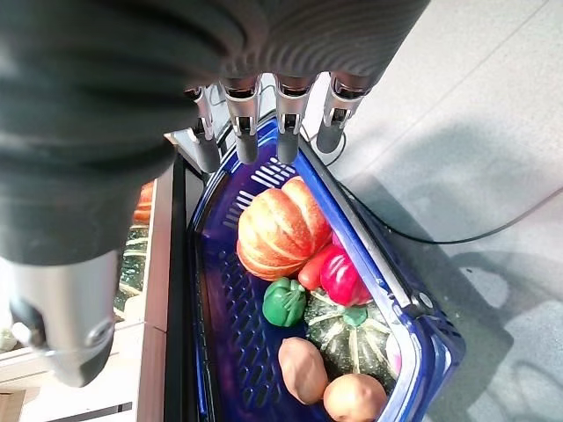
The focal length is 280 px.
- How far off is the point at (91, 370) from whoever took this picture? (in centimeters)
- Somewhere near 7.5 cm.
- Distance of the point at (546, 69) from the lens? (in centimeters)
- Maybe 49.4 cm.
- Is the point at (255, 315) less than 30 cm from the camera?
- No
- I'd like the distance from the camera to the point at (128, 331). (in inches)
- About 14.8 in from the camera.
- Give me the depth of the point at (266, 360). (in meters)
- Roughly 0.449 m.
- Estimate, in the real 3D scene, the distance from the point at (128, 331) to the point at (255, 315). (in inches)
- Around 8.1 in, point to point.
